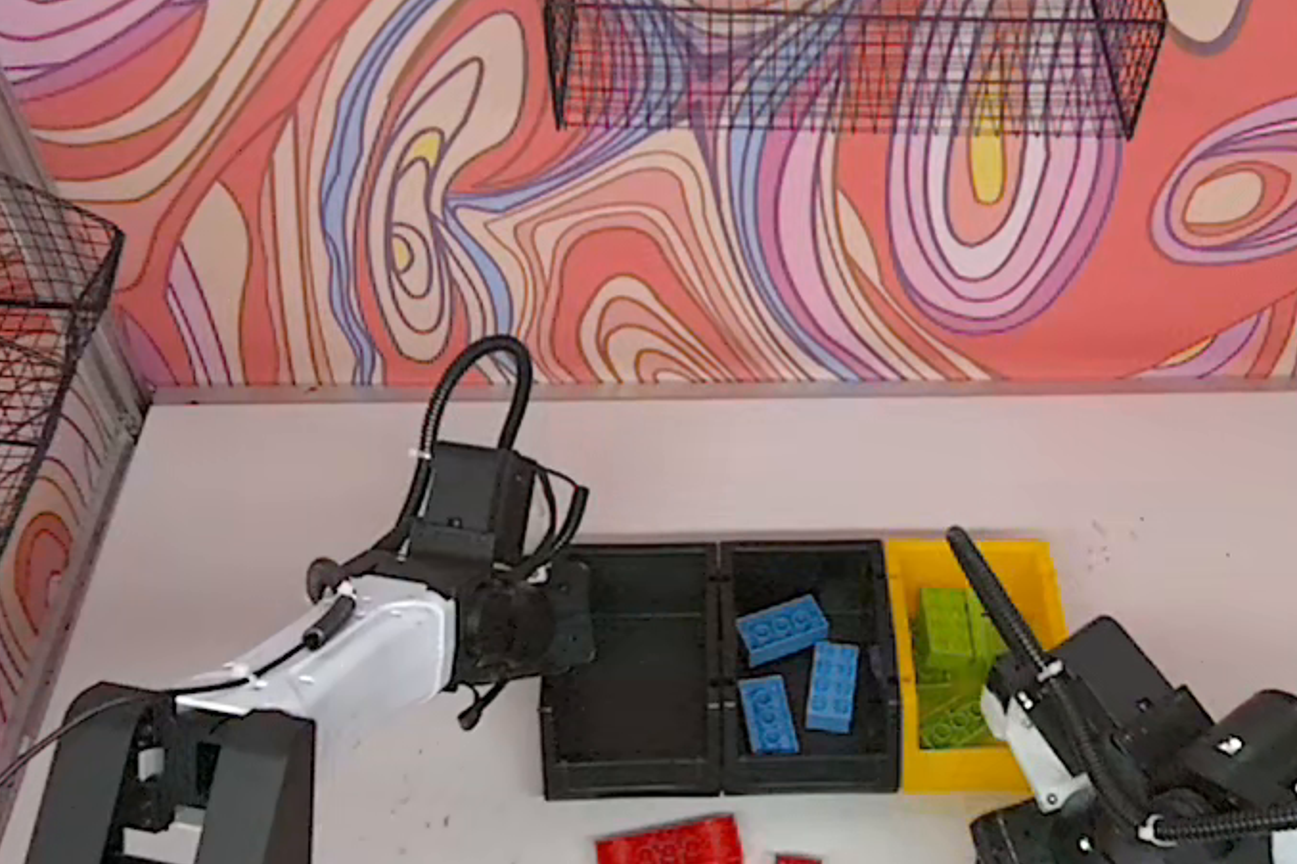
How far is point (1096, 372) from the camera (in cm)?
129.3
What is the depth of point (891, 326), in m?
1.251
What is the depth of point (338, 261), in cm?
117.6
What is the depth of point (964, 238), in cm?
117.7
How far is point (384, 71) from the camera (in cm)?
105.6
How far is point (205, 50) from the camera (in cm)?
103.0
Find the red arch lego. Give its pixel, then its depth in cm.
(707, 851), 94.4 cm
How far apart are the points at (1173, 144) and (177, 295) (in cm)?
83.5
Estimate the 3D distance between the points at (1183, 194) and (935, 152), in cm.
21.2
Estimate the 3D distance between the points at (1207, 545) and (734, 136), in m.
0.503
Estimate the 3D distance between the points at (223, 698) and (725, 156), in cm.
69.5
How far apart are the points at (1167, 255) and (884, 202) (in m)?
0.254
